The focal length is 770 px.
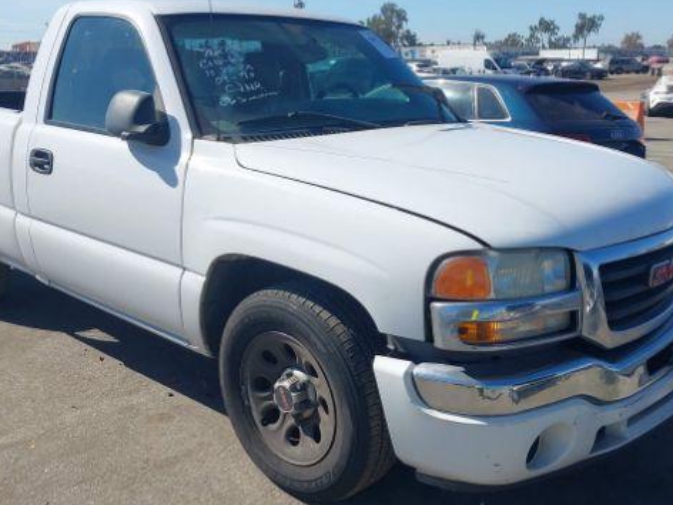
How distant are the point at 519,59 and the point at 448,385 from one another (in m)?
75.9

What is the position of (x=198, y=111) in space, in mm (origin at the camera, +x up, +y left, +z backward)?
(623, 610, -3390)

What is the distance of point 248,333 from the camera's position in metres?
3.11

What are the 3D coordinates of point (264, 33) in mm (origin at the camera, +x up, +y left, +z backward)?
(1119, 369, -3925)

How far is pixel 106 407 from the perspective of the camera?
3975mm

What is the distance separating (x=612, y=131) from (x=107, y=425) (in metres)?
5.39

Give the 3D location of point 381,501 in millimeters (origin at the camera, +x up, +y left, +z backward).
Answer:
(-1023, -184, -3163)

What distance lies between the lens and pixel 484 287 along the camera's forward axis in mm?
2506

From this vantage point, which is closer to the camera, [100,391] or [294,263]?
[294,263]

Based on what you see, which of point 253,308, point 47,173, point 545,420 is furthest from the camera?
point 47,173

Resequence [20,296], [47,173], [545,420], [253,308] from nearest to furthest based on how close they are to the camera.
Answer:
[545,420] → [253,308] → [47,173] → [20,296]

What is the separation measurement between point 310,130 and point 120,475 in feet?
5.73

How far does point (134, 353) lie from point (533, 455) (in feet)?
9.25

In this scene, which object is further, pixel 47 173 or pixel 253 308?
pixel 47 173

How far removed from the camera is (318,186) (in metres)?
2.84

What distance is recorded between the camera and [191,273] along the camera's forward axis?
3.33 metres

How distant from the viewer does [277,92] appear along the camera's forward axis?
363 cm

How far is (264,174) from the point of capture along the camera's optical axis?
9.87 feet

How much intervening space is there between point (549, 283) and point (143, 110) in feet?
6.04

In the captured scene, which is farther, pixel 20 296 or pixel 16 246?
pixel 20 296

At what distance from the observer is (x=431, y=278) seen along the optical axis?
2510 millimetres

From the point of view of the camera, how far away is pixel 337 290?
112 inches

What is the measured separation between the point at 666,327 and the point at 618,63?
69.4 meters
